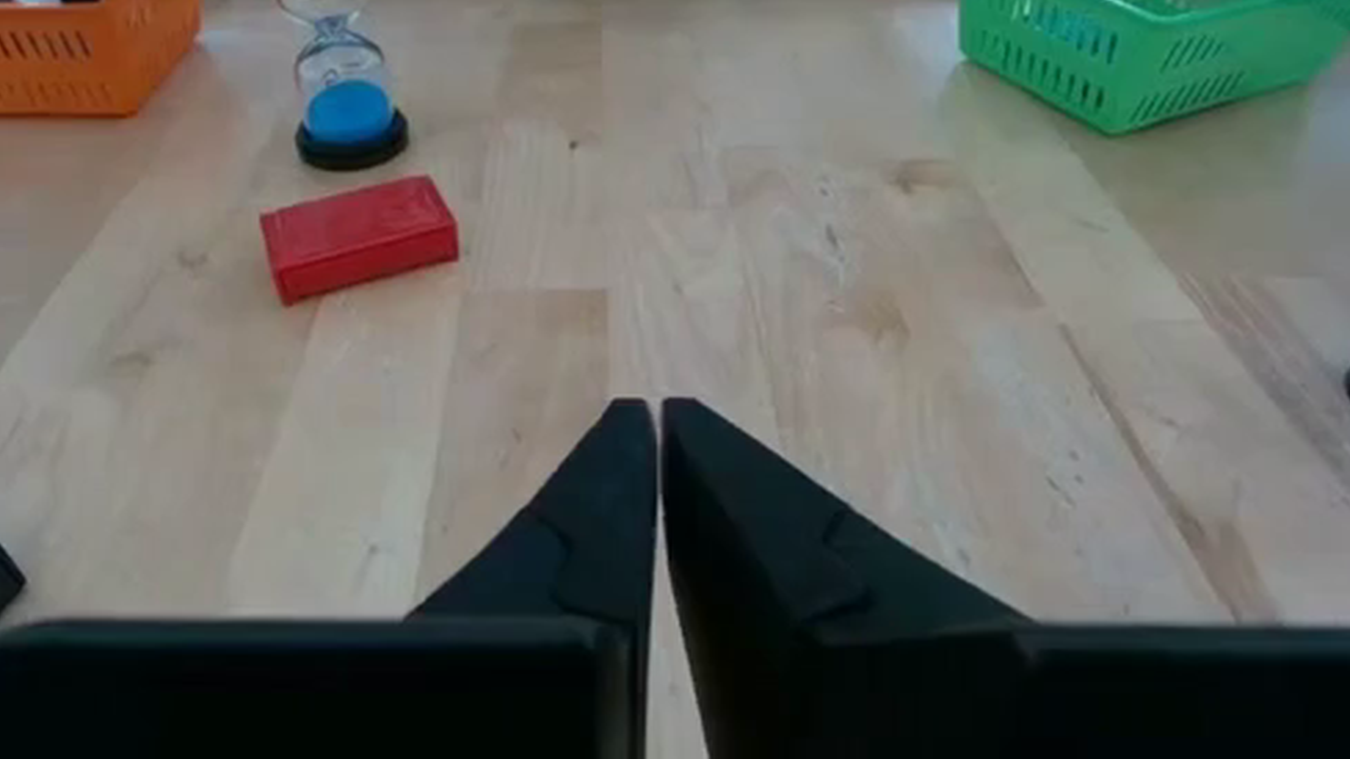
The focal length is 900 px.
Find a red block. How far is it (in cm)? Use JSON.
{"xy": [357, 235], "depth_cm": 29.7}
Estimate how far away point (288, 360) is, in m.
0.27
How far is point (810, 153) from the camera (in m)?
0.36
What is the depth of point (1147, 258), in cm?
30.2
